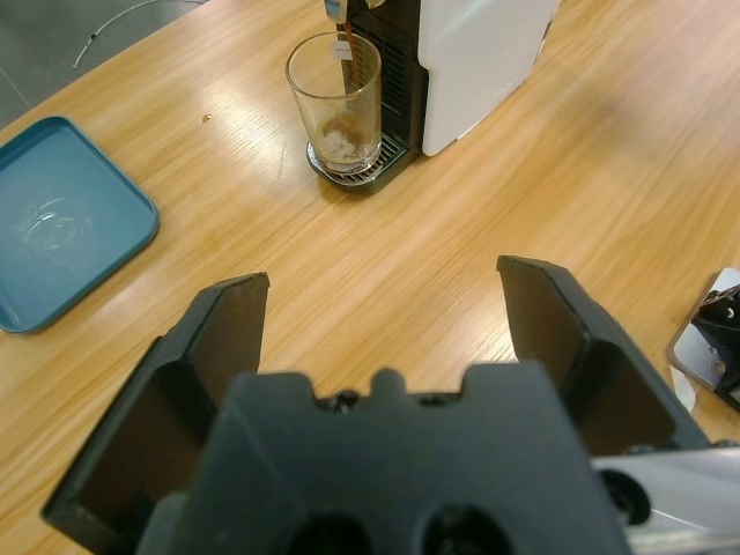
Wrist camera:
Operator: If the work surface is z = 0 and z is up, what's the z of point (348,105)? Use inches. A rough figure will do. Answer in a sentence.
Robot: Its height is 4 in.
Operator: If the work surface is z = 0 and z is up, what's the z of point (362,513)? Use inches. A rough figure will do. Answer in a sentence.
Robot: It's 9 in up.
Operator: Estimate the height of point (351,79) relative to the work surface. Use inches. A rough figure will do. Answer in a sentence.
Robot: Its height is 3 in.
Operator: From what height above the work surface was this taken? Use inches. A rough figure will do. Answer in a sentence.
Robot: The camera is at 11 in.
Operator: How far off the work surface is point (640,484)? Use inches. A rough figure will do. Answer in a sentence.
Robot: Its height is 9 in.
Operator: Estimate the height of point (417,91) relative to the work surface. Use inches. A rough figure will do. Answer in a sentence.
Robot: It's 3 in up.
